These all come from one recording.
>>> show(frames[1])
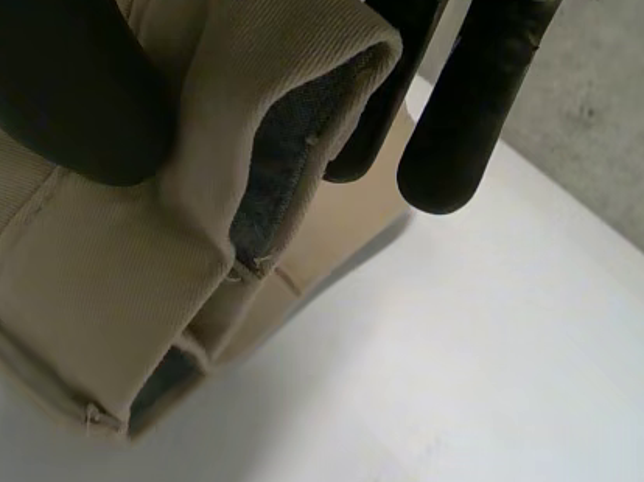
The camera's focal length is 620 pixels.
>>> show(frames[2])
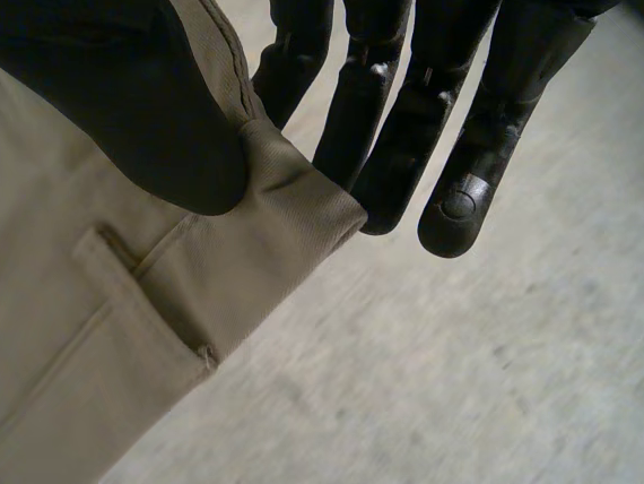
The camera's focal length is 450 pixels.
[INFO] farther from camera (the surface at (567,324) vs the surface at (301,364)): the surface at (567,324)
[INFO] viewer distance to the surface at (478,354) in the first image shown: 28.8 cm
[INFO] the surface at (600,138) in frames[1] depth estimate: 66.0 cm
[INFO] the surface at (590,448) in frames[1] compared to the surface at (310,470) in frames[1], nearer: the surface at (310,470) in frames[1]
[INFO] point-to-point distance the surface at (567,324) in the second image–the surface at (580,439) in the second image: 17.2 cm
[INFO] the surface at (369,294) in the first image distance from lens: 27.4 cm
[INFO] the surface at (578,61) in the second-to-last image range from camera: 65.0 cm
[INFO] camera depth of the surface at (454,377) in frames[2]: 63.7 cm
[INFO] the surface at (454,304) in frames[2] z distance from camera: 68.3 cm
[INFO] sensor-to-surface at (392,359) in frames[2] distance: 62.5 cm
